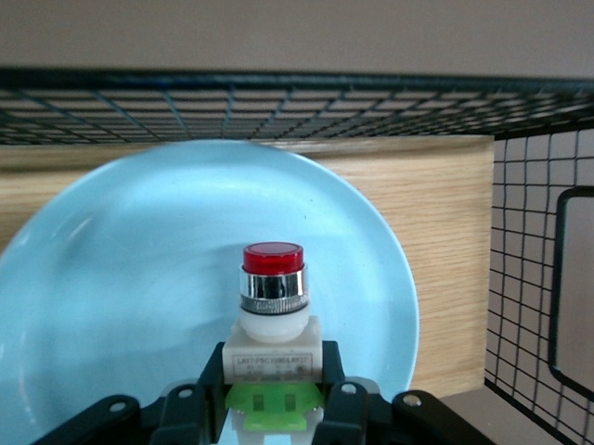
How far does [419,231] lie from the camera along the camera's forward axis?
0.635 feet

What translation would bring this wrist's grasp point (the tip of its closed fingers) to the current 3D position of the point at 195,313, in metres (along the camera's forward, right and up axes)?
(0.003, -0.038, 0.022)

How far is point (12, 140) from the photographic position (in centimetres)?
12.7

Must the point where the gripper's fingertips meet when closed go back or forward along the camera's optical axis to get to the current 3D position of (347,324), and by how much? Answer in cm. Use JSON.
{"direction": "forward", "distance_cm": 2.0}

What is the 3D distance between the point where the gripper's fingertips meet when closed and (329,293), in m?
0.04

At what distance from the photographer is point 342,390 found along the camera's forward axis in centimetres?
11.6

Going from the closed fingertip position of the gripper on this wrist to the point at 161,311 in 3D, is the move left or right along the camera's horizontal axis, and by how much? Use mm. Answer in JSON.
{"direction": "left", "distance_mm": 52}

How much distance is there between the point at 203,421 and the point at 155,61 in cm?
28.3

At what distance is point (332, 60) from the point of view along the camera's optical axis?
0.33 meters

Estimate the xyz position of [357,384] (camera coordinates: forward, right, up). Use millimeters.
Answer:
(119, 19, -53)

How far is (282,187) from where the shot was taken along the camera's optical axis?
0.542ft

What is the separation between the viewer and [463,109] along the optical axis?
4.45 inches

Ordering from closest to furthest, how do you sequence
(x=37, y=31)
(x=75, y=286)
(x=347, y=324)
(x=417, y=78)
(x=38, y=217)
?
1. (x=417, y=78)
2. (x=38, y=217)
3. (x=75, y=286)
4. (x=347, y=324)
5. (x=37, y=31)

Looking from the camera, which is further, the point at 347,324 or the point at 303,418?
the point at 347,324

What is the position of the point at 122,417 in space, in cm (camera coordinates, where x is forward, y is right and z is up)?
(10.3, -5.2, -5.5)

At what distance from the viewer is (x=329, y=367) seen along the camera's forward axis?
0.14 m

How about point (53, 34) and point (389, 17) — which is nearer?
point (53, 34)

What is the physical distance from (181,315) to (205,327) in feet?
0.04

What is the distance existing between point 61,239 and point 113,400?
0.224 feet

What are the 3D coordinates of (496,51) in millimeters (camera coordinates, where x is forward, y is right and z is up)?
(370, 204, 182)

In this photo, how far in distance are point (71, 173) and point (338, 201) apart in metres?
0.12

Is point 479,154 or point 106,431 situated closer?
point 106,431

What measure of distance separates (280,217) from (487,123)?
0.10m

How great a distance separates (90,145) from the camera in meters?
0.15

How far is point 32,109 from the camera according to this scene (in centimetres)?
8.0

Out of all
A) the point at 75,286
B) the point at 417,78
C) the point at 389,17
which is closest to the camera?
the point at 417,78

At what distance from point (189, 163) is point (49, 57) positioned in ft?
0.72
